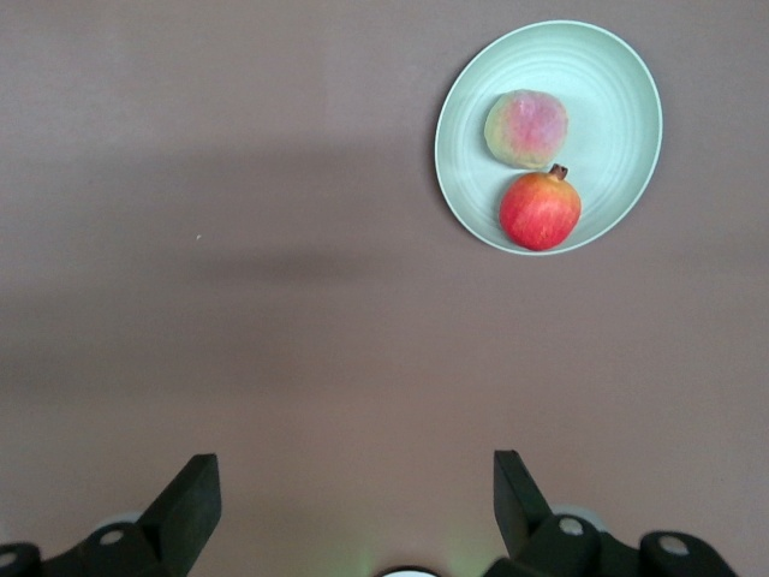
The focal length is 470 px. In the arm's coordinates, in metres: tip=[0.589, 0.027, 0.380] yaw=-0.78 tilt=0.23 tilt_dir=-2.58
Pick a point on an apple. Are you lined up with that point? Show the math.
Apple: pixel (541, 208)
Where the gripper would land: (391, 230)
Offset right in the picture ~ 0.147 m
Offset up in the picture ~ 0.035 m
Picture right, in the arm's axes = (cos(yaw), sin(yaw)) = (cos(-0.78), sin(-0.78)) = (0.711, -0.703)
Picture up, in the arm's axes = (-sin(yaw), cos(yaw)) = (0.703, 0.711)
Move = offset right * picture right + offset up * picture up = 0.147 * (0.711, -0.703) + 0.035 * (0.703, 0.711) = (0.129, -0.078) m
Goal = tip + move = (0.589, 0.027) + (0.129, -0.078) = (0.718, -0.051) m
Length of the move = sqrt(0.129**2 + (-0.078)**2) = 0.151 m
Lined up (within 0.02 m)? 0.151 >= 0.02, so no
